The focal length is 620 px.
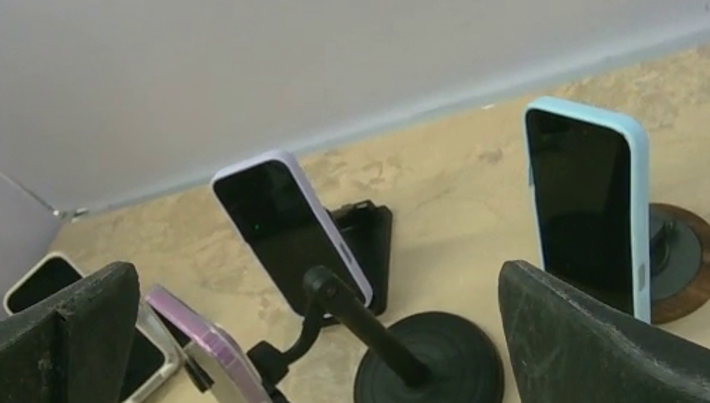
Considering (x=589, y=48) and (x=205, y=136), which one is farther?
(x=205, y=136)

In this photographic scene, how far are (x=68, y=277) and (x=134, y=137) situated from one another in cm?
28.9

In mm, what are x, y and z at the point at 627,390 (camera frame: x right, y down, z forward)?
(39, 27, 89)

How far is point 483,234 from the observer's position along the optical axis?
509 millimetres

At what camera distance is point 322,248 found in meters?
0.47

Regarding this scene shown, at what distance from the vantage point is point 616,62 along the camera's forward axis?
0.56 meters

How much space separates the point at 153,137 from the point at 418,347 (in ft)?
1.61

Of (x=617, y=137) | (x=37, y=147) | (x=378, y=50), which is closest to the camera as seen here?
(x=617, y=137)

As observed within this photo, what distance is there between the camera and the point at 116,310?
5.15 inches

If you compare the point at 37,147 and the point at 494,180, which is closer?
the point at 494,180

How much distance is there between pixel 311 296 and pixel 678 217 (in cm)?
25.9

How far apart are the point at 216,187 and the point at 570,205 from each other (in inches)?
9.85

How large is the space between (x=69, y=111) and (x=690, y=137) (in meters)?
0.69

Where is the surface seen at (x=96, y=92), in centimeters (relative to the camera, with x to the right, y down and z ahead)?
(-31.6, -13.3, 73.3)

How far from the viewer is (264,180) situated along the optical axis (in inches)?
17.56

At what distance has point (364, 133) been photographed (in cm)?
69.7

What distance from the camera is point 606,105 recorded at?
0.53 m

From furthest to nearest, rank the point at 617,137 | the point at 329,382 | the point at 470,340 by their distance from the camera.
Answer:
the point at 329,382 → the point at 470,340 → the point at 617,137

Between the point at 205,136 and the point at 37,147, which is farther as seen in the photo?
the point at 37,147

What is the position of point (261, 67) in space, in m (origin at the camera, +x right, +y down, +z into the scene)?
(-0.101, -0.144, 0.659)

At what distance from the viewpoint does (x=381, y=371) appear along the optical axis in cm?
45.4

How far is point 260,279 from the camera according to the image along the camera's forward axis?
61.7cm

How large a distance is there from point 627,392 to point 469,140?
1.667 feet
